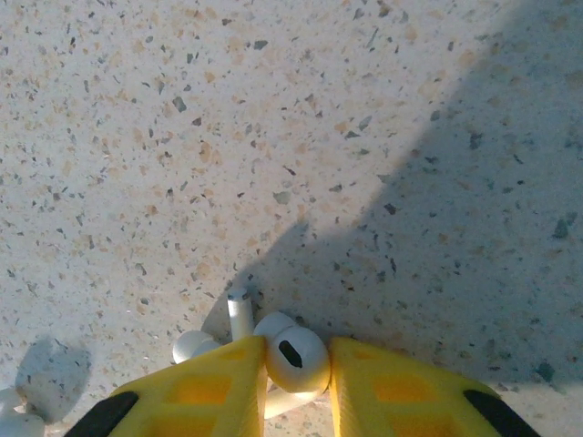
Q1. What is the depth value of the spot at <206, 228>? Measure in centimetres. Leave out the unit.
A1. 10.2

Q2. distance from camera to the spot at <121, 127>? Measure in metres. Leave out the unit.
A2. 0.108

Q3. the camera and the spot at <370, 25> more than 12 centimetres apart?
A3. No

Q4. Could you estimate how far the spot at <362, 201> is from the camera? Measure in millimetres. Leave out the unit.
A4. 86

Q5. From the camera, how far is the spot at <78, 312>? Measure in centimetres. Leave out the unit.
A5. 12.5

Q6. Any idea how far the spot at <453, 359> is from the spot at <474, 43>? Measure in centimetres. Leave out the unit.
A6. 7.1

